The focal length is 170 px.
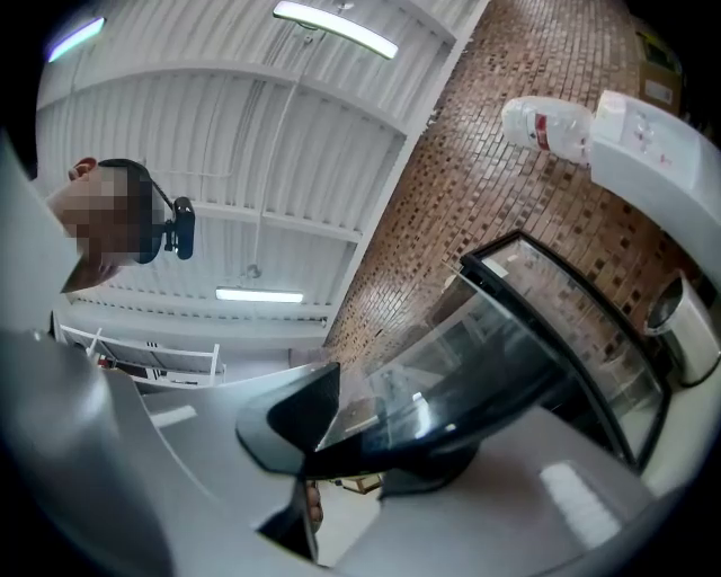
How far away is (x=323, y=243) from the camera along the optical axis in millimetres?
2378

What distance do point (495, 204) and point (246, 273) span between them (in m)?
2.870

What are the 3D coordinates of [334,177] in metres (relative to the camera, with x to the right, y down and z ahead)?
(-0.328, -1.286, 1.856)

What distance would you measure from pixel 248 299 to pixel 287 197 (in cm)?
138.3

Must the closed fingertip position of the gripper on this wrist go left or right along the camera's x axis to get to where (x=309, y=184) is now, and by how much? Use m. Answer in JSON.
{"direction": "left", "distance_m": 0.608}

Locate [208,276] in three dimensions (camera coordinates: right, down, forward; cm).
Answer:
(-221.6, -9.7, 198.9)

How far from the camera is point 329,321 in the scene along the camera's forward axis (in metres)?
3.051

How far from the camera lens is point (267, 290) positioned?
2.076 metres

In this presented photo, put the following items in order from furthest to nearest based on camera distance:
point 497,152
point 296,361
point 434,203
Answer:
point 296,361 > point 434,203 > point 497,152

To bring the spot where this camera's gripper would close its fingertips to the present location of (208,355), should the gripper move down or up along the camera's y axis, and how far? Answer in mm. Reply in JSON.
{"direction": "down", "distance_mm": 828}

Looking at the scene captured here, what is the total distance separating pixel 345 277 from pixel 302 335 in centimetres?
138.5

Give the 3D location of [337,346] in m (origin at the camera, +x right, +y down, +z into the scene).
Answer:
(-0.391, 1.046, 2.696)

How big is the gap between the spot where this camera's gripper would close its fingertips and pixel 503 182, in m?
1.318

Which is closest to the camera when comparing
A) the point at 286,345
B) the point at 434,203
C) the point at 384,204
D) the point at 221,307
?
the point at 434,203

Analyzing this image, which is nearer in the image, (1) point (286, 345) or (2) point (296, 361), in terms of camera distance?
(1) point (286, 345)

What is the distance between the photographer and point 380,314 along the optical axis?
178.4cm

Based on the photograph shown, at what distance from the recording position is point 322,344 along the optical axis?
3.287m

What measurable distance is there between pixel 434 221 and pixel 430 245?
199 mm

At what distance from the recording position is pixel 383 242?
72.69 inches

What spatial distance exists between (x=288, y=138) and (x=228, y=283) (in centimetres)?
212.4

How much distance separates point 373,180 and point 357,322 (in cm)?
188.0

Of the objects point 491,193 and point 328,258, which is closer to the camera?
point 491,193

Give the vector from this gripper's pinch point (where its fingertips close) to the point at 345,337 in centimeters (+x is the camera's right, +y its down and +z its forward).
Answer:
(-22.8, 75.5, 235.1)

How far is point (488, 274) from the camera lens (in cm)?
51.6

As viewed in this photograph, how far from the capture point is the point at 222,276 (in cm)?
207.2

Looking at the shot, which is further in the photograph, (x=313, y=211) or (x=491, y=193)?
(x=313, y=211)

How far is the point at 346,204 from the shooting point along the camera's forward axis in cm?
213.2
